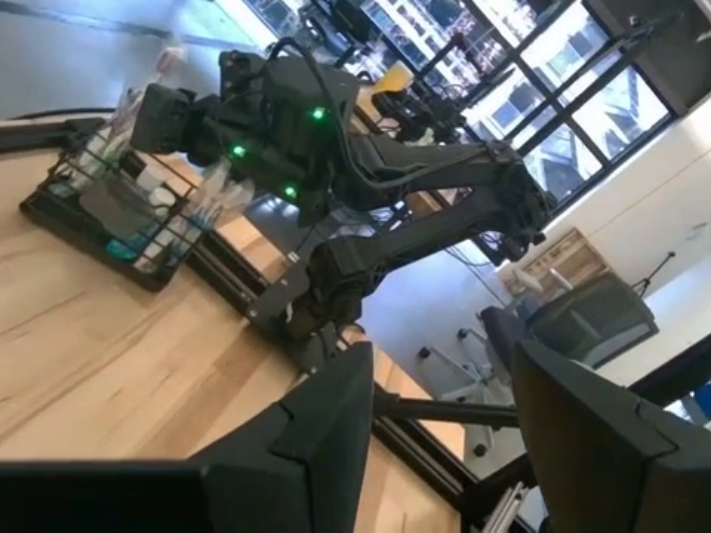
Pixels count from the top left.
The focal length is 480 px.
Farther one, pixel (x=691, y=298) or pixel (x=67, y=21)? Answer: pixel (x=691, y=298)
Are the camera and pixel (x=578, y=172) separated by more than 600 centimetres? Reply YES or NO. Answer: NO
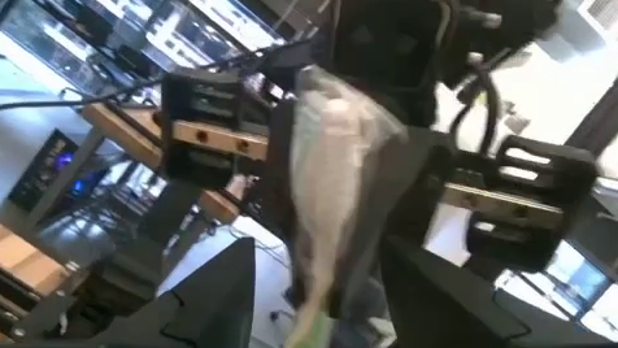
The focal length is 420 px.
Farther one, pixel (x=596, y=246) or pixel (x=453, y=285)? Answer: pixel (x=596, y=246)
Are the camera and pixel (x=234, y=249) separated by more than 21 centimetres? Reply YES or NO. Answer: NO
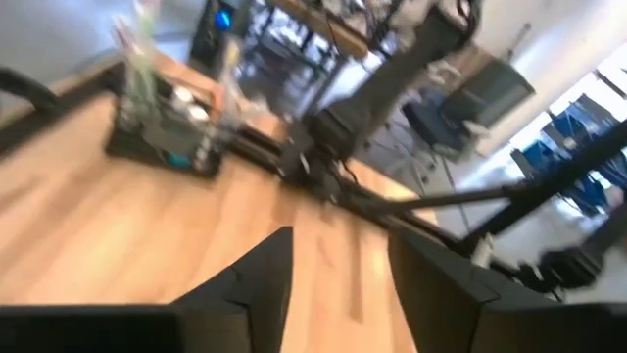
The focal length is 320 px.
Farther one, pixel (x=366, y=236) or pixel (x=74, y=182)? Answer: pixel (x=366, y=236)
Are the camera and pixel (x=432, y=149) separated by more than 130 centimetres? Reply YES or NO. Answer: YES
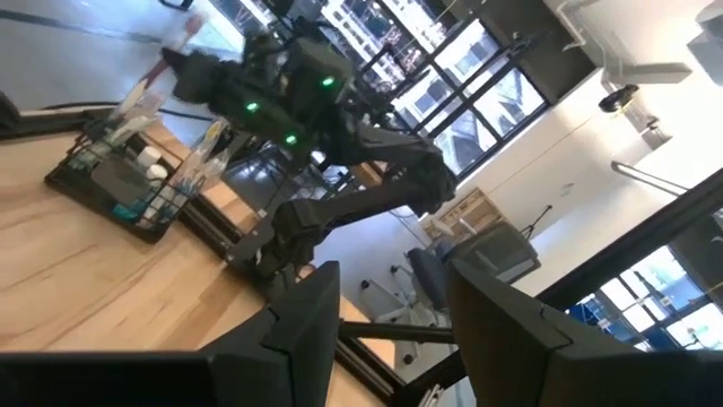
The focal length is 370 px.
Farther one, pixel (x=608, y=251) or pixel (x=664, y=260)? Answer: pixel (x=664, y=260)
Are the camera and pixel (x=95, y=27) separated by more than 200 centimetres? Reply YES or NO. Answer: YES
